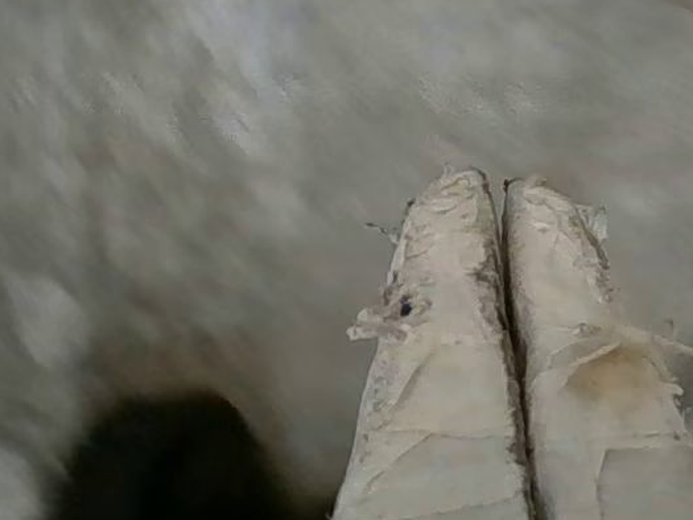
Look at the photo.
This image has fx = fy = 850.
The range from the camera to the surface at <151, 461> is 462 millimeters.
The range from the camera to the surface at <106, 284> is 528 millimeters.
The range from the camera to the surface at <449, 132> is 408 millimeters.
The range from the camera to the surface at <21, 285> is 550 millimeters.
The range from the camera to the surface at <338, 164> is 437 millimeters.
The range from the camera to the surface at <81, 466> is 467 millimeters.
